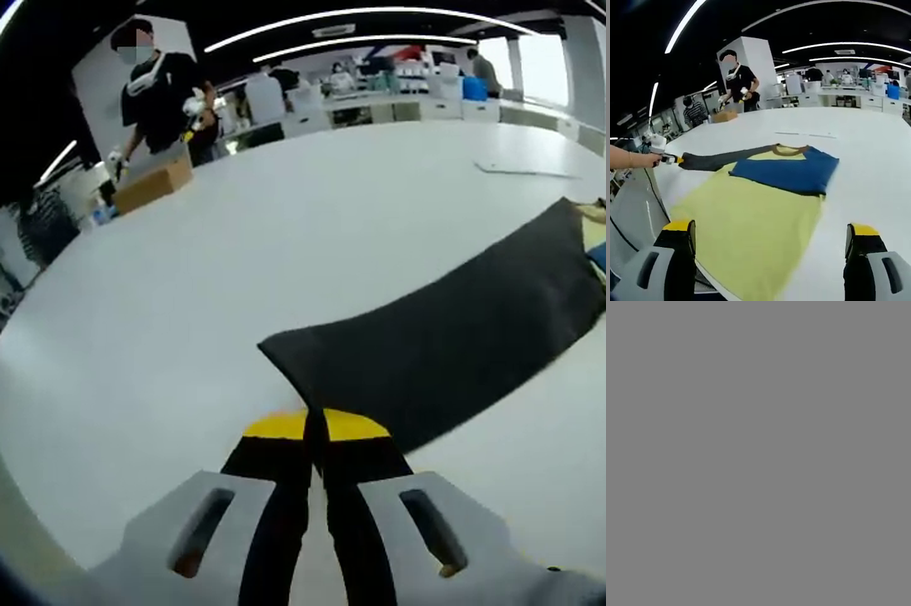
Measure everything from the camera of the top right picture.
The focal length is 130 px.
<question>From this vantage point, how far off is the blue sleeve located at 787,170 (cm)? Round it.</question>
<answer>35</answer>
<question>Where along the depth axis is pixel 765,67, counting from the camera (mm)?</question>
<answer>2724</answer>
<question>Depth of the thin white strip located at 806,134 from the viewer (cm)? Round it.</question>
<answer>55</answer>
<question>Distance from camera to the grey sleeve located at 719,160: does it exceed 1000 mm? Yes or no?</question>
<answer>No.</answer>
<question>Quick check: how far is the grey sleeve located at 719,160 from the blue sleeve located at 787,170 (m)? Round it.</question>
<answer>0.30</answer>
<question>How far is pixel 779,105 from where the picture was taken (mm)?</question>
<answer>2953</answer>
